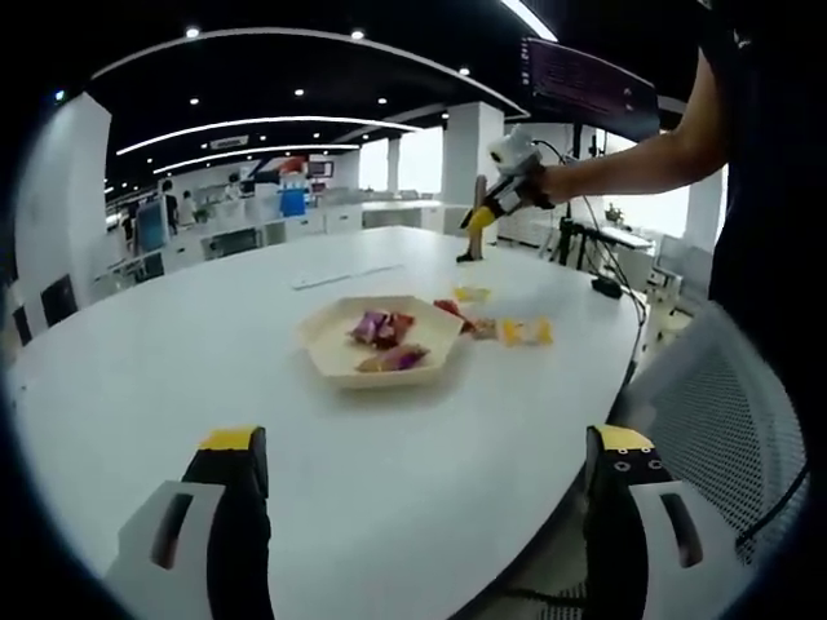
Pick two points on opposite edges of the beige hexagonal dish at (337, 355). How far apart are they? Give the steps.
Real span ≈ 20.5 cm
Opposite edges: (304, 344), (456, 339)
Apparent span = √((456 - 304)² + (344 - 339)²) = 152 px
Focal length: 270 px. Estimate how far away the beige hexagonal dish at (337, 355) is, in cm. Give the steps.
Distance = focal length × real span / apparent span = 270 × 20.5 / 152 = 36.4 cm
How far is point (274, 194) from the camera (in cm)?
209.4
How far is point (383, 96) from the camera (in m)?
3.643
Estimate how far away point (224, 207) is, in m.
1.723
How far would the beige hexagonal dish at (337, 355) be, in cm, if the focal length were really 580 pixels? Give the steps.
Distance = focal length × real span / apparent span = 580 × 20.5 / 152 = 78.2 cm
